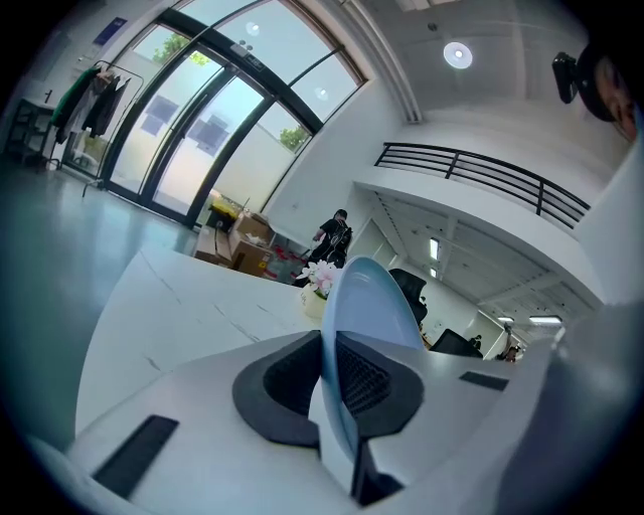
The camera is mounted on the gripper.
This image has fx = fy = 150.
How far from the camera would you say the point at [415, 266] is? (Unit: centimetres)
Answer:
502.2 centimetres.
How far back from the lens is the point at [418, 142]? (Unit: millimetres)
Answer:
The depth is 2491 millimetres.
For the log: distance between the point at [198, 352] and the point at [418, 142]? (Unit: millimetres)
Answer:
Estimated: 4163 millimetres.
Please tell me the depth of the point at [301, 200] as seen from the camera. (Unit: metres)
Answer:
The camera is 2.527 metres from the point at [301, 200].
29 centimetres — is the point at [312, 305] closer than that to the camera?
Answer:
nope
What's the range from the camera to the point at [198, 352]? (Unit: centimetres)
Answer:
Its depth is about 17.8 centimetres.
